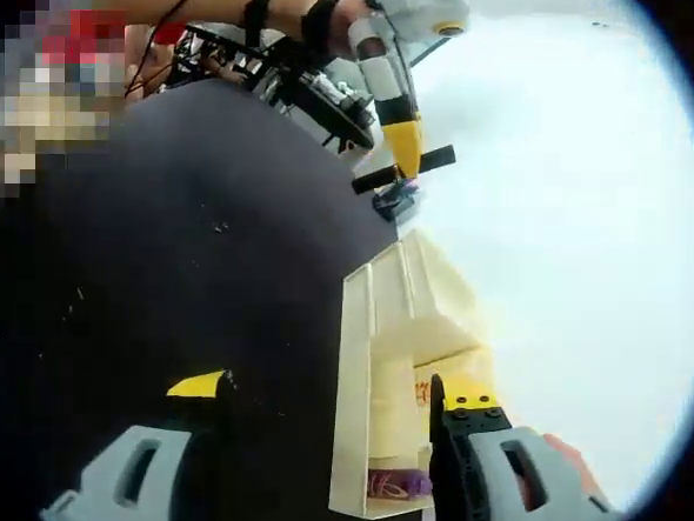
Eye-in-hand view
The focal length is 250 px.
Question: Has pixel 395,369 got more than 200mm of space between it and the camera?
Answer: Yes.

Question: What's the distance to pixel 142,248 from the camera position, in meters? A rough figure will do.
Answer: It's about 0.19m away.

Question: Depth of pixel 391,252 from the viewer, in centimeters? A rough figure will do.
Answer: Estimated at 35cm.

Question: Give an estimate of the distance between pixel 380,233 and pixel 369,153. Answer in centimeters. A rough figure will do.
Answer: About 84cm, straight-line.

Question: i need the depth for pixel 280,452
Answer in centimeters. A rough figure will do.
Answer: Around 18cm.

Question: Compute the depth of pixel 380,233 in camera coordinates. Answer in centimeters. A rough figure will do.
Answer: The depth is 64cm.

